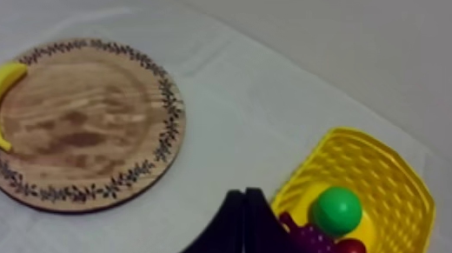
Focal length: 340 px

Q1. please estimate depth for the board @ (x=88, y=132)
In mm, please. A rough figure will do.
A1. The board @ (x=88, y=132) appears at a camera distance of 418 millimetres.

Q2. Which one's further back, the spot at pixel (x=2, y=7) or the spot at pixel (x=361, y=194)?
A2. Between the spot at pixel (x=2, y=7) and the spot at pixel (x=361, y=194), the one lying at greater depth is the spot at pixel (x=2, y=7).

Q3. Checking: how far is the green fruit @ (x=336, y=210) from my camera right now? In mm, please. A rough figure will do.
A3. From where the picture was taken, the green fruit @ (x=336, y=210) is about 380 millimetres away.

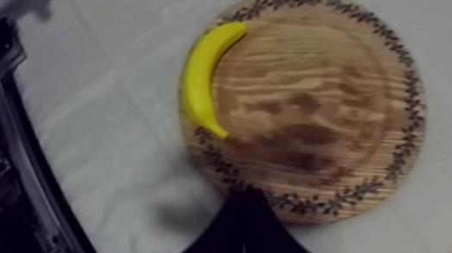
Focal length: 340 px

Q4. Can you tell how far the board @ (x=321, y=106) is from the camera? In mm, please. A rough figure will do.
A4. The camera sees the board @ (x=321, y=106) at a depth of 389 millimetres.

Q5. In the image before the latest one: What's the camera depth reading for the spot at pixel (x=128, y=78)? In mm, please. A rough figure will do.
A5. The spot at pixel (x=128, y=78) appears at a camera distance of 496 millimetres.

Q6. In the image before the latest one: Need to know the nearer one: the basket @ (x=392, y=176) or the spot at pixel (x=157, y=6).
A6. Between the basket @ (x=392, y=176) and the spot at pixel (x=157, y=6), the one closer to the camera is the basket @ (x=392, y=176).

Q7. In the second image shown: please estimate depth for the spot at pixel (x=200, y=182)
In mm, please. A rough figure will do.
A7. The spot at pixel (x=200, y=182) appears at a camera distance of 380 millimetres.

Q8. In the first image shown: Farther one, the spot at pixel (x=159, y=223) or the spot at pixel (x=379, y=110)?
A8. Between the spot at pixel (x=159, y=223) and the spot at pixel (x=379, y=110), the object deeper in the scene is the spot at pixel (x=379, y=110).

